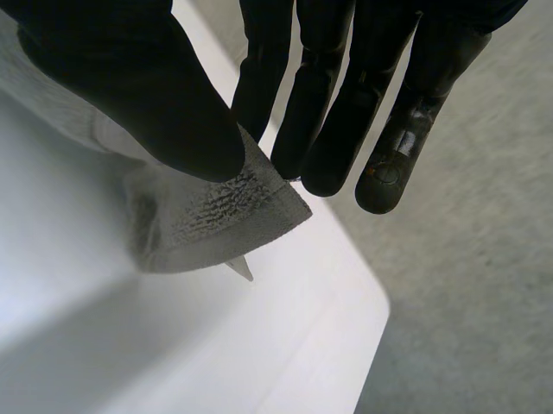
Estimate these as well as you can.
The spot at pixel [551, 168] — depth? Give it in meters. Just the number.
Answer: 0.546
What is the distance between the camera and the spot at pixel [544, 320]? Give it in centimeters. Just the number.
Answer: 61.0
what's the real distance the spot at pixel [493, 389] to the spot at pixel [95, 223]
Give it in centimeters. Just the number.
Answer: 80.4
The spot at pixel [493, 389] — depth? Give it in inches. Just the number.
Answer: 27.1
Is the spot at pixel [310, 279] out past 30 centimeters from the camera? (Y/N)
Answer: Y
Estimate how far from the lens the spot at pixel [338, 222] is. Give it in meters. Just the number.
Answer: 0.749
